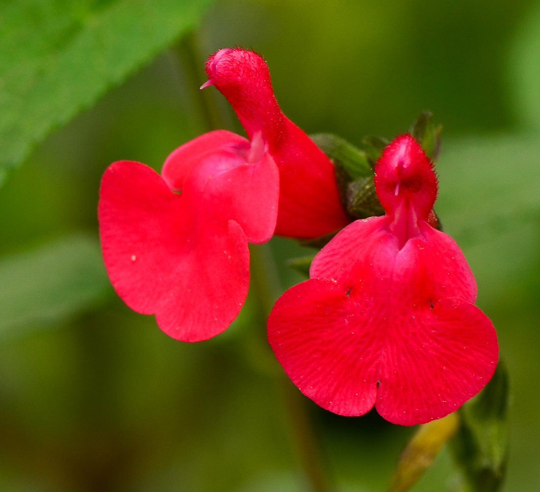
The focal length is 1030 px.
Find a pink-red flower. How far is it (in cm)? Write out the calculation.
Location: (213, 206)
Endpoints: (135, 310), (284, 116)
Size in the image = √((284 - 135)² + (310 - 116)²) = 245 px
Actual size ≈ 2.3 cm
Distance from the camera = focal length × actual size / size in the image = 1030 × 2.3 / 245 = 9.7 cm
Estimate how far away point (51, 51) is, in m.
0.12
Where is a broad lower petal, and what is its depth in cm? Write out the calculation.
Location: (169, 255)
Endpoints: (105, 173), (228, 324)
Size in the image = √((228 - 105)² + (324 - 173)²) = 195 px
Actual size ≈ 1.8 cm
Distance from the camera = focal length × actual size / size in the image = 1030 × 1.8 / 195 = 9.5 cm
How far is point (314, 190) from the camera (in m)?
0.10
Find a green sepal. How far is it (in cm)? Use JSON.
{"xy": [354, 173], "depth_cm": 10.5}
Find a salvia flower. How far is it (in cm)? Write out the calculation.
Location: (388, 309)
Endpoints: (378, 411), (410, 137)
Size in the image = √((410 - 378)² + (411 - 137)²) = 276 px
Actual size ≈ 2.4 cm
Distance from the camera = focal length × actual size / size in the image = 1030 × 2.4 / 276 = 9.0 cm
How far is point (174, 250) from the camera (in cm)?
9.8
